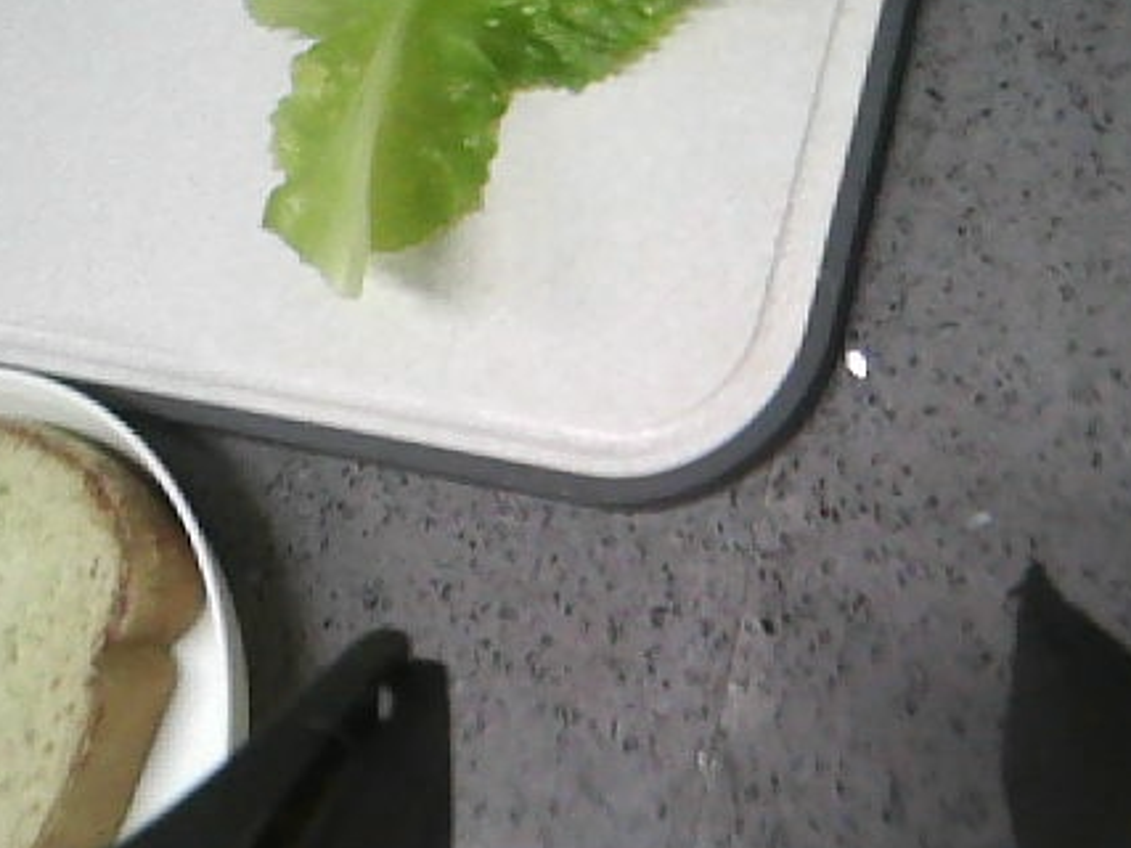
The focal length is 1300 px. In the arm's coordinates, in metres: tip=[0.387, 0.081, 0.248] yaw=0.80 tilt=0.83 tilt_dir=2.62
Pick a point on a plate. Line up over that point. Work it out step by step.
Plate: pixel (205, 722)
Where the gripper would land: (923, 841)
Offset right in the image ≈ -0.141 m
Offset up in the image ≈ 0.028 m
Image right, in the arm's axes = (cos(yaw), sin(yaw)) = (cos(0.80), sin(0.80)) = (0.697, 0.717)
Image up, in the arm's axes = (-sin(yaw), cos(yaw)) = (-0.717, 0.697)
Move = offset right × image right + offset up × image up = -0.141 × (0.697, 0.717) + 0.028 × (-0.717, 0.697) = (-0.118, -0.082) m
New position = tip + move = (0.387, 0.081) + (-0.118, -0.082) = (0.269, -0.001) m
Distance to move = √((-0.118)² + (-0.082)²) = 0.144 m
Lined up already (within 0.02 m)? 0.144 ≥ 0.02, so no
